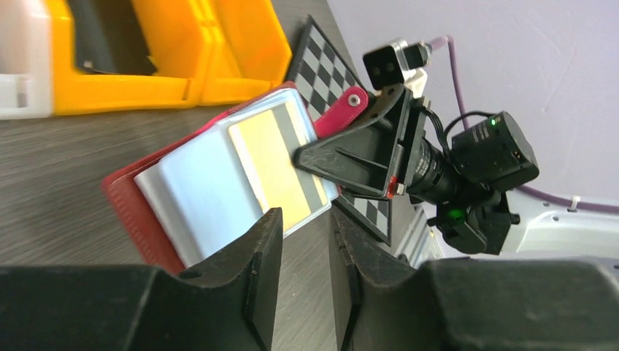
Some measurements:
[request] Could you tell me how far apart the spot at (400, 325) and the spot at (525, 37) really are?
[reply] 0.719 metres.
[request] Work out how far the tan card at (274, 164) is from the spot at (177, 252).
[reply] 0.087 metres.
[request] distance from the spot at (412, 39) to the spot at (200, 74)?
[reply] 0.536 metres.
[request] Find the distance between the spot at (286, 52) and the spot at (333, 19).
[reply] 0.405 metres.
[request] How much distance separates the camera from the tan card at (274, 164)?
[reply] 0.224 metres.
[request] Give the depth of the spot at (400, 325) relative to the camera.
[reply] 0.043 metres.
